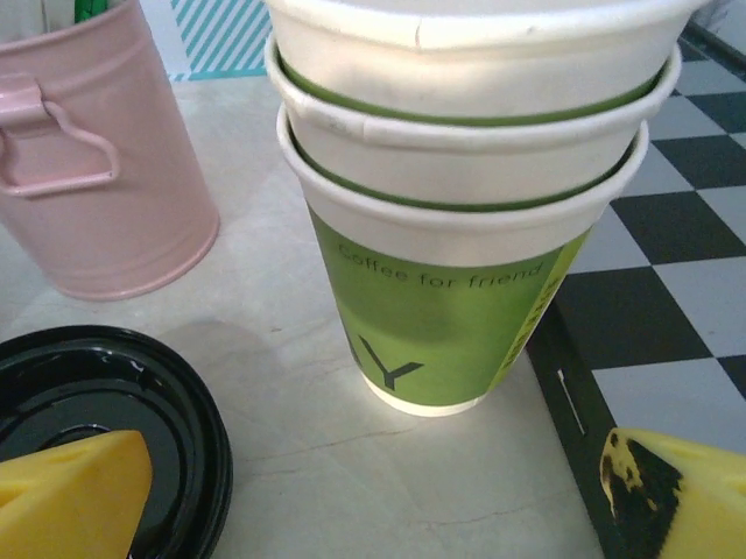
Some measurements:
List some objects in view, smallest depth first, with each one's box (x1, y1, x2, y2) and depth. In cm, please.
1. green paper cup: [266, 0, 708, 127], 6.6 cm
2. green paper cup: [266, 40, 682, 212], 8.0 cm
3. green paper cup: [277, 108, 648, 416], 11.3 cm
4. black plastic lid: [0, 326, 232, 559], 15.0 cm
5. black white checkered board: [529, 41, 746, 558], 15.0 cm
6. pink metal bucket: [0, 0, 219, 300], 17.7 cm

